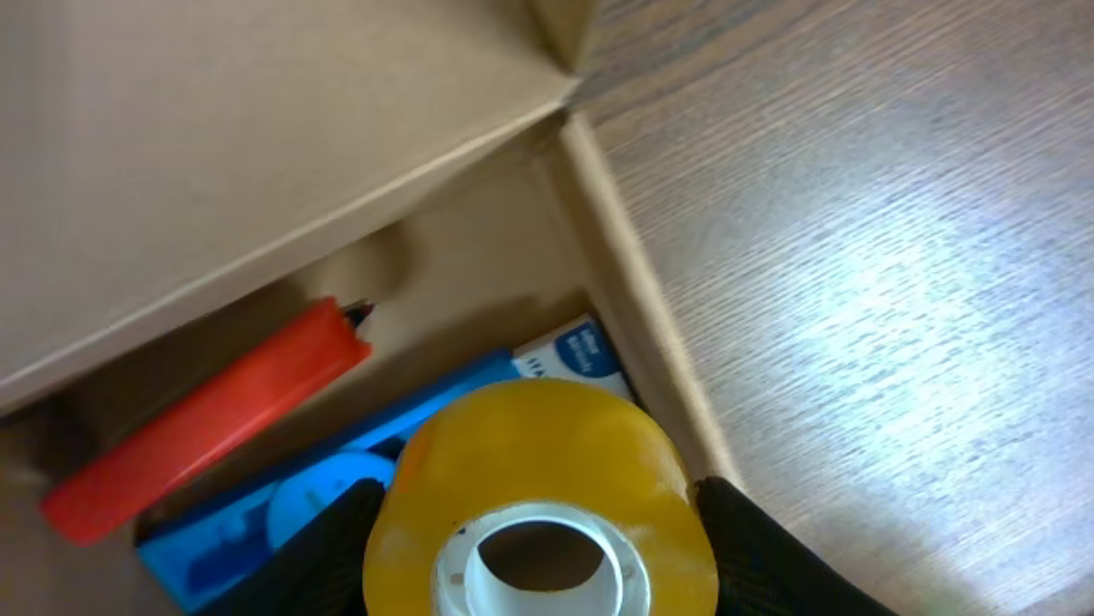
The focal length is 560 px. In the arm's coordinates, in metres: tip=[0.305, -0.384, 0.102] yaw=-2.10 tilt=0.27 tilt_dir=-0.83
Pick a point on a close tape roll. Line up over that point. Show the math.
Close tape roll: at (539, 454)
Spot straight below the gripper: (522, 354)
Error right in the picture: about -0.001 m
Error up in the picture: about 0.018 m (measured in the arm's xy plane; from this camera angle, the point appears below the landing spot)
Picture right, in the arm's axes = (cos(yaw), sin(yaw)) = (cos(-2.10), sin(-2.10)) = (-0.505, -0.863)
Picture up, in the arm's axes = (-sin(yaw), cos(yaw)) = (0.863, -0.505)
Move = error right * picture right + error up * picture up = -0.001 * (-0.505, -0.863) + 0.018 * (0.863, -0.505) = (0.016, -0.008) m
Target = tip + move = (0.305, -0.384) + (0.016, -0.008) = (0.321, -0.392) m
Distance to move = sqrt(0.016^2 + (-0.008)^2) = 0.018 m
Lined up before moving (within 0.02 m)? 0.018 < 0.02, so yes
